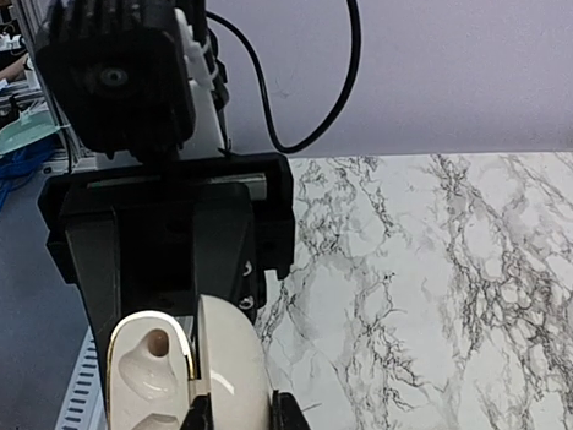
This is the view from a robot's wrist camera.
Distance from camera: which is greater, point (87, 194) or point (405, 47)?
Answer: Point (405, 47) is deeper.
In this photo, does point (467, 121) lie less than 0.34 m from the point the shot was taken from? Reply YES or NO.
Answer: NO
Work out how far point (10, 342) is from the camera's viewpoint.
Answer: It's 0.426 m away.
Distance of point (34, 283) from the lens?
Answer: It's 0.500 m away.
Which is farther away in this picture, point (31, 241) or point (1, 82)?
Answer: Point (1, 82) is further.
